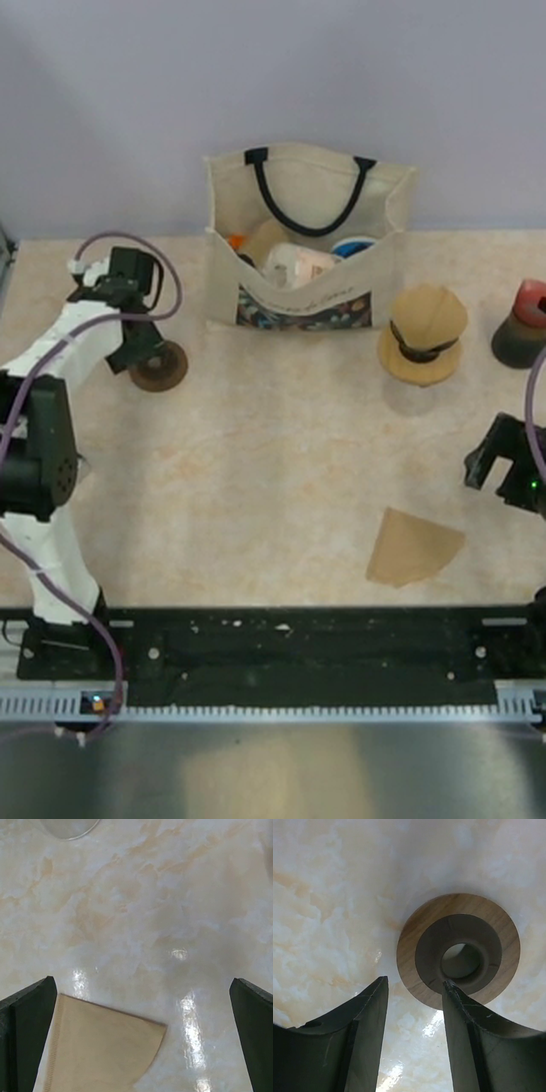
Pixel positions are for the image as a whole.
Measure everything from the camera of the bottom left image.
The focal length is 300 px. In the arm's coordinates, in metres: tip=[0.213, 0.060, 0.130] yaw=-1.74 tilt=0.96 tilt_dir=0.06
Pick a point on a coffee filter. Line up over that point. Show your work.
Coffee filter: at (101, 1058)
Going straight down, the gripper lands at: (186, 973)
Offset right in the image ≈ -0.084 m
Offset up in the image ≈ -0.084 m
Image right, in the arm's axes = (cos(yaw), sin(yaw)) = (cos(-1.74), sin(-1.74)) = (-0.168, -0.986)
Image up, in the arm's axes = (-sin(yaw), cos(yaw)) = (0.986, -0.168)
Move = offset right · image right + offset up · image up = -0.084 · (-0.168, -0.986) + (-0.084) · (0.986, -0.168) = (-0.069, 0.097) m
Goal = tip + move = (0.213, 0.060) + (-0.069, 0.097) = (0.144, 0.157) m
Length of the move = √((-0.069)² + 0.097²) = 0.119 m
Lined up already (within 0.02 m)? 0.119 ≥ 0.02, so no
